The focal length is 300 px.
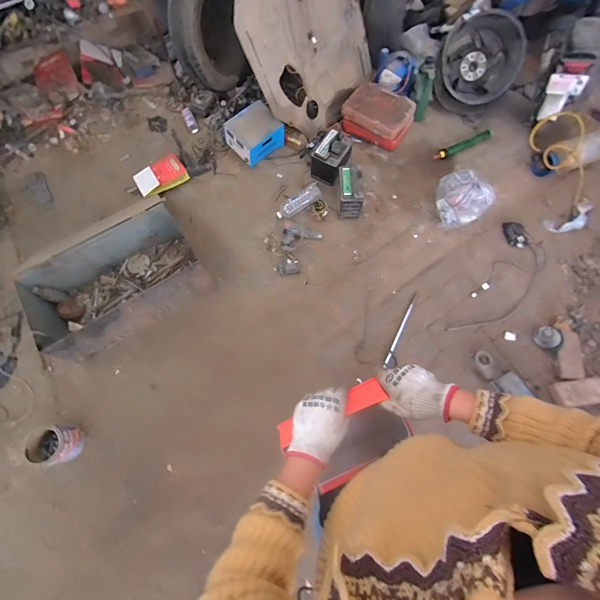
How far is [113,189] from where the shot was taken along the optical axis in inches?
71.09

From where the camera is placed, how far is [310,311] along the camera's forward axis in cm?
163.8

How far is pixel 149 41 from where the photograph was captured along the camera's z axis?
2000mm

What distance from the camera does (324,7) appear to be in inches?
59.16

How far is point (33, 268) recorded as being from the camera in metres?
1.39

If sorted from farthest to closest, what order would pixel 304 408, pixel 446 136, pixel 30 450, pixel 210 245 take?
pixel 446 136 → pixel 210 245 → pixel 30 450 → pixel 304 408

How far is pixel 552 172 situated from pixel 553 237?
0.39m

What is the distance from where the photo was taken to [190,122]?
186.4 cm

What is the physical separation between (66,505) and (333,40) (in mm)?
2538

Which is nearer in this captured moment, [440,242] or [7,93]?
[440,242]

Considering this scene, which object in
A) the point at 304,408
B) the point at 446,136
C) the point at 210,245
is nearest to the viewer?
the point at 304,408

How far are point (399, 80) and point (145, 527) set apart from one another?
2568mm

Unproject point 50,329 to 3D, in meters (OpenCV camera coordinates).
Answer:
(-1.149, 0.134, 1.404)

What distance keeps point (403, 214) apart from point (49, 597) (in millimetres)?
2339

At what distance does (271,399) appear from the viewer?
4.980ft

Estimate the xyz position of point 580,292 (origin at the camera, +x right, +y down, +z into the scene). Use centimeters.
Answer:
(157.8, -4.4, 171.2)

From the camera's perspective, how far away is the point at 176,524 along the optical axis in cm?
126.4

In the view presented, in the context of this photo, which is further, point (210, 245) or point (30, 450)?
point (210, 245)

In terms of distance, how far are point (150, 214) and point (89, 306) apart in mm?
587

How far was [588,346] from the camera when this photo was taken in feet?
5.24

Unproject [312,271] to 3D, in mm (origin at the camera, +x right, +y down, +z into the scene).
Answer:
(68, -157, 1667)

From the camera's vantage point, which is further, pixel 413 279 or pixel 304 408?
pixel 413 279

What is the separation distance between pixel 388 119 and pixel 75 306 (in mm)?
2005
